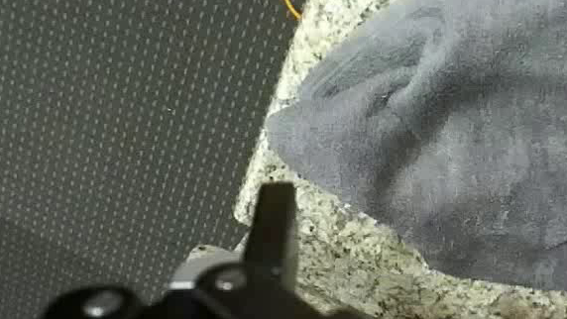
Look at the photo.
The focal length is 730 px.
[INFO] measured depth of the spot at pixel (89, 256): 1.95 m
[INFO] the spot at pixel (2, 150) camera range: 1.90 m
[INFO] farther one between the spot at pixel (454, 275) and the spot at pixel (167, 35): The spot at pixel (167, 35)
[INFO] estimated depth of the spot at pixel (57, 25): 1.70 m
